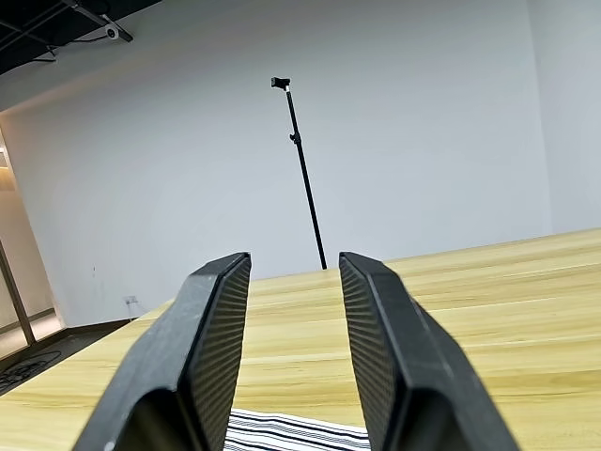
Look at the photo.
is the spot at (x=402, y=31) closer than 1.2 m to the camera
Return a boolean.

false

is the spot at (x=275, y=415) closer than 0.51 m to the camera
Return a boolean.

true

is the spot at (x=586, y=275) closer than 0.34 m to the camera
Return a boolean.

false

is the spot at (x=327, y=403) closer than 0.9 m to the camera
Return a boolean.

true

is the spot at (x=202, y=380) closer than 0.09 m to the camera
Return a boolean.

true

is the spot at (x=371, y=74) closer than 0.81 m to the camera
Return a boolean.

false

